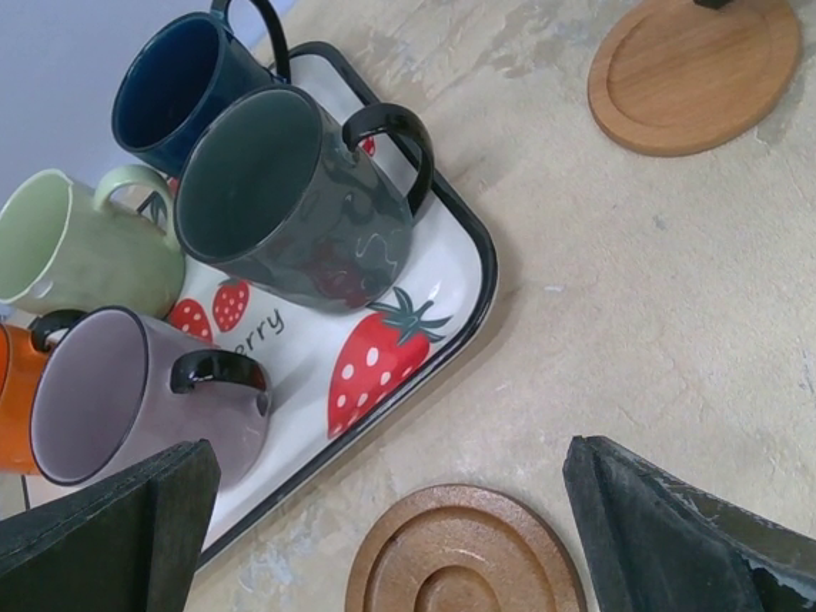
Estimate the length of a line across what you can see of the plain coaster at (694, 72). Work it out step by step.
Physical size ≈ 8.9 cm
Opposite edges: (588, 78), (792, 78)
Size in pixels = 792 - 588 = 204 px
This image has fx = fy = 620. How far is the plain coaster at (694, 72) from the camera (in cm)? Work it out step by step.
Distance from the camera = focal length × physical size / size in pixels = 620 × 8.9 / 204 = 27.0 cm
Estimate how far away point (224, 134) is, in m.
0.30
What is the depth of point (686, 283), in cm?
25.6
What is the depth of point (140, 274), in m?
0.39
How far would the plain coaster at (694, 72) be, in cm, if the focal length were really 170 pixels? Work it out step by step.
Distance from the camera = focal length × physical size / size in pixels = 170 × 8.9 / 204 = 7.4 cm
